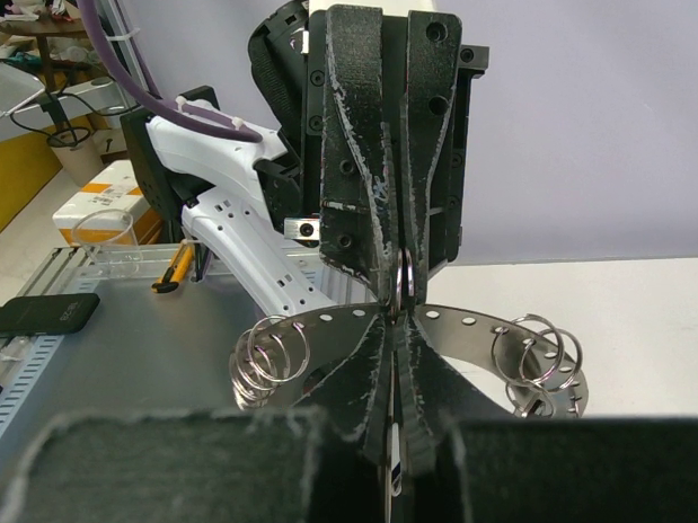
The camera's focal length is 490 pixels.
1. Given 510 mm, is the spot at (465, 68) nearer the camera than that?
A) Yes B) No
A
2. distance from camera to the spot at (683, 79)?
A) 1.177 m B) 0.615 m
B
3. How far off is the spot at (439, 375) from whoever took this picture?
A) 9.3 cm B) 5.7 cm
A
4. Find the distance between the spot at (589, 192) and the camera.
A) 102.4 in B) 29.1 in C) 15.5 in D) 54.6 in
B
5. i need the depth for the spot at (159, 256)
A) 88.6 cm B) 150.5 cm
A
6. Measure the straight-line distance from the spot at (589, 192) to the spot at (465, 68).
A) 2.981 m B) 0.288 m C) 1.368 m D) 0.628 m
D
